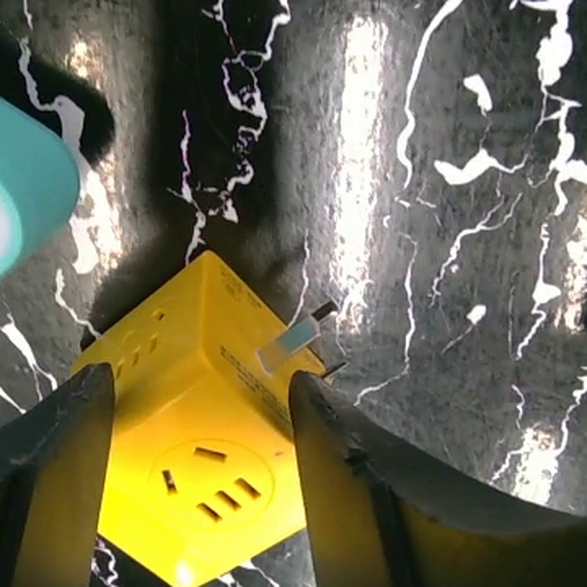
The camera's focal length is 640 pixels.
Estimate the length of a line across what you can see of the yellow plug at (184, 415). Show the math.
Physical size ≈ 7.7 cm
Endpoints: (112, 327), (284, 536)
Apparent size = √((284 - 112)² + (536 - 327)²) = 271 px
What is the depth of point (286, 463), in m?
0.150
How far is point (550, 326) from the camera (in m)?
0.200
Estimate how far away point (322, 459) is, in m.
0.111
